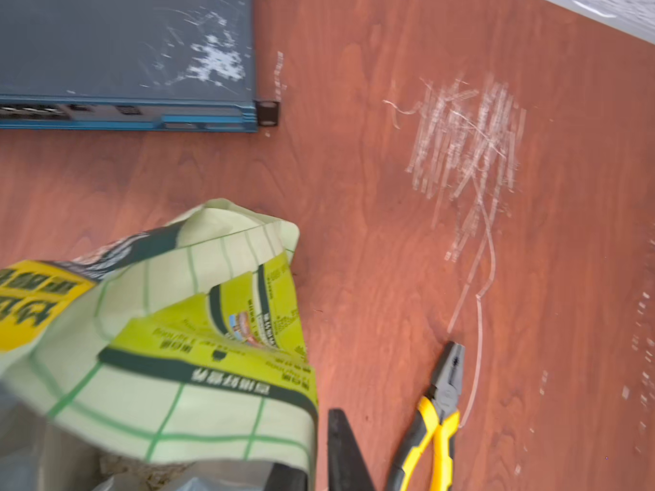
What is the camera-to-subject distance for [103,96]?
0.784ft

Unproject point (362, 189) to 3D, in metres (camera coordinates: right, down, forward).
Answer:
(0.033, -0.050, 0.311)

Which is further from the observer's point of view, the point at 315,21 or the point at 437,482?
the point at 315,21

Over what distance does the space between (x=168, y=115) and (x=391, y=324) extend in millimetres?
254

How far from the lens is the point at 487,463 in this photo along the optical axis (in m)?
0.30

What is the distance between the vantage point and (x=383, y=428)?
0.950ft

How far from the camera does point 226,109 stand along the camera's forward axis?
0.853ft

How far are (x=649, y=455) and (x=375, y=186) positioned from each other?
37.6cm

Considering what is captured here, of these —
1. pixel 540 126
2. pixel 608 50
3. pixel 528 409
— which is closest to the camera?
pixel 528 409

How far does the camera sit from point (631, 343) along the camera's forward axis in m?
0.34

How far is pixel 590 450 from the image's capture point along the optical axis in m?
0.32

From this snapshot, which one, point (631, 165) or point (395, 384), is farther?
point (631, 165)

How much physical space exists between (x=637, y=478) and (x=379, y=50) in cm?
47.7

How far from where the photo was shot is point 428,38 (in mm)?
342

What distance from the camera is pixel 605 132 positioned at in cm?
36.7

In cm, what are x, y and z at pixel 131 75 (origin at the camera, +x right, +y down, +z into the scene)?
(-14.9, -12.0, 24.4)

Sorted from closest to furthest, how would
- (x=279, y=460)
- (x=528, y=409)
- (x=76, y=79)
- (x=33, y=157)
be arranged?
(x=279, y=460), (x=76, y=79), (x=33, y=157), (x=528, y=409)

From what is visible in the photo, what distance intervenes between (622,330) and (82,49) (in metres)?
0.55

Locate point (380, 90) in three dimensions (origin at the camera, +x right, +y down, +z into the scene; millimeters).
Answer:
(52, -145, 326)

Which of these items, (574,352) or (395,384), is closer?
(395,384)

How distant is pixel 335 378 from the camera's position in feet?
0.94

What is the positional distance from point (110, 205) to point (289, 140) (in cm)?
16.3

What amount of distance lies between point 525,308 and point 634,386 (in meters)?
0.14
